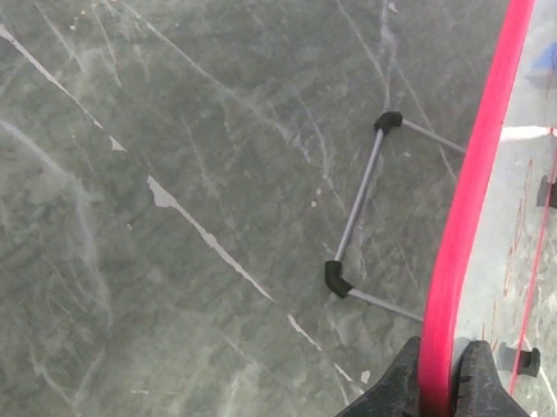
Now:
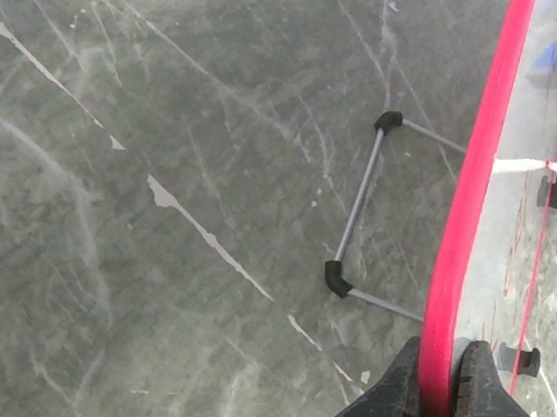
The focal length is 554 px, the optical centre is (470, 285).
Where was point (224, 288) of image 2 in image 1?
[224, 288]
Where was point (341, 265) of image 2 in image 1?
[340, 265]
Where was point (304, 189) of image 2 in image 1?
[303, 190]
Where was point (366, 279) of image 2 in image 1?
[366, 279]
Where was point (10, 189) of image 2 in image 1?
[11, 190]
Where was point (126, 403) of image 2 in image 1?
[126, 403]
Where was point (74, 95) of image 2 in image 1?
[74, 96]
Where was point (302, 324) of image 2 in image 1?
[302, 324]
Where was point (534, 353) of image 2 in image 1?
[534, 353]
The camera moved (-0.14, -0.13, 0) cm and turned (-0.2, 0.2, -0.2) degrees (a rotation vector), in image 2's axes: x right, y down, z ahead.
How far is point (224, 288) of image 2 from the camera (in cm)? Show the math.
In image 1: (224, 288)
Lens distortion: small
Without the rotation = (224, 288) rotated by (0.2, -0.2, 0.2) degrees = (222, 285)
Parallax in y = 285 - 288 = -3 px, too small to triangulate
Depth ≈ 32.1 cm
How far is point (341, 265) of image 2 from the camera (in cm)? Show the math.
In image 1: (340, 265)
Lens distortion: small
Without the rotation = (340, 265) rotated by (0.2, -0.2, 0.2) degrees = (338, 263)
Parallax in x = 338 - 341 = -3 px, too small to triangulate
Depth ≈ 36.7 cm
